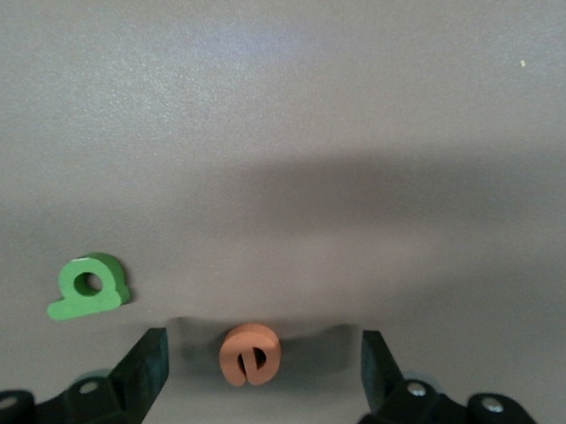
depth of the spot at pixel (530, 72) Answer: 133 millimeters
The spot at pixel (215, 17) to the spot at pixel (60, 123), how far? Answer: 74 millimeters
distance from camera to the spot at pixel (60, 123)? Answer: 145 millimeters
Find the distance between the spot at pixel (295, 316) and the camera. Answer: 157 millimeters
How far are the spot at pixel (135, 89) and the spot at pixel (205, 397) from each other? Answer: 135 millimeters
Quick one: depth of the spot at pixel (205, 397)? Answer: 167 millimeters
